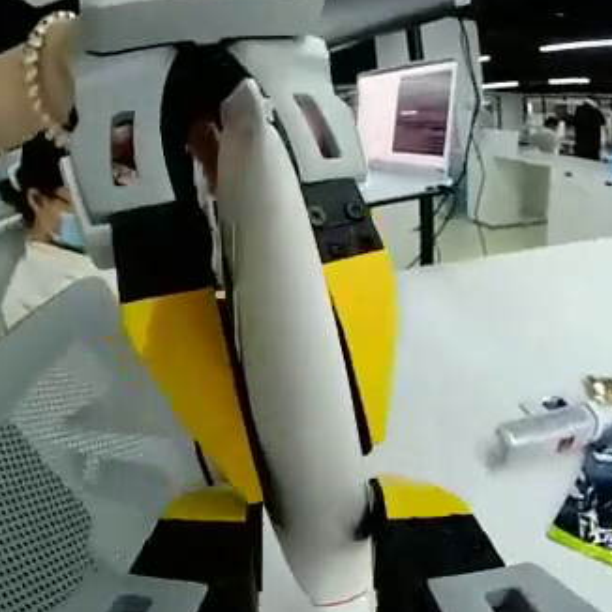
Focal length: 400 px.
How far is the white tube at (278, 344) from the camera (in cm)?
7.8
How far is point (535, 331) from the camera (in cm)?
43.0
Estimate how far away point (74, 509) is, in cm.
16.6
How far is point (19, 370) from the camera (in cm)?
17.7
